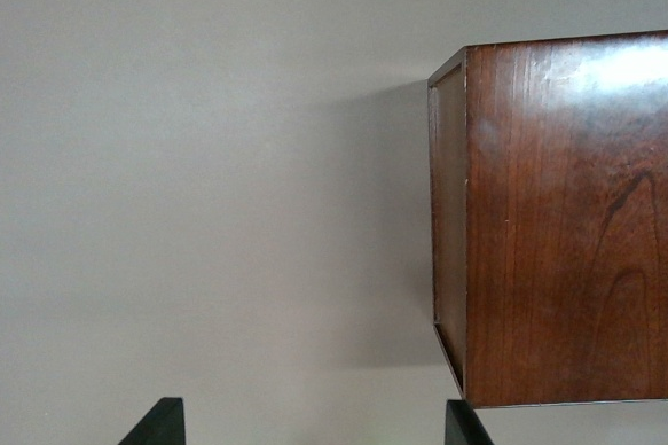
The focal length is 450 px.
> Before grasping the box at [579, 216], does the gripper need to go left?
No.
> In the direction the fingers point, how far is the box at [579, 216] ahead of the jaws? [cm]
24.4 cm.
